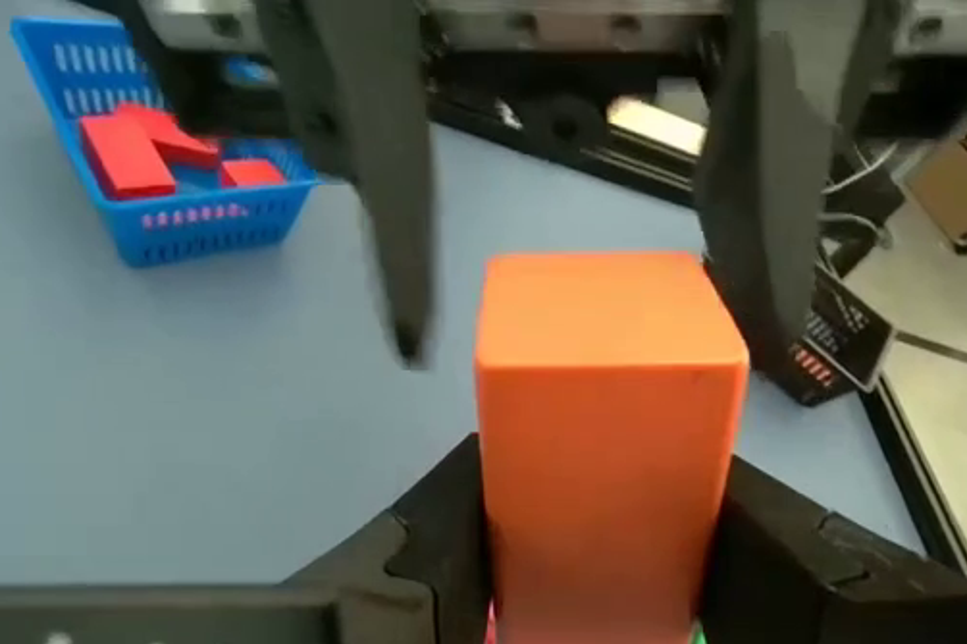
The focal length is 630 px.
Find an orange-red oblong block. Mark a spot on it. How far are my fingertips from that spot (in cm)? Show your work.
Where the fingertips would meet: pixel (580, 456), depth ≈ 10.9 cm
Orange-red oblong block: pixel (607, 405), depth ≈ 6.9 cm
Ahead = object depth - fingertip depth = 6.9 - 10.9 = -4.0 cm
Right of the fingertips ≈ -0.1 cm
Down from the fingertips ≈ -1.2 cm
Distance = √(ahead² + right² + down²) = √((-4.0)² + (-0.1)² + (-1.2)²) = 4.2 cm
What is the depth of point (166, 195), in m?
0.329
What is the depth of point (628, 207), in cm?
56.0
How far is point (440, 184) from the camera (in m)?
0.477
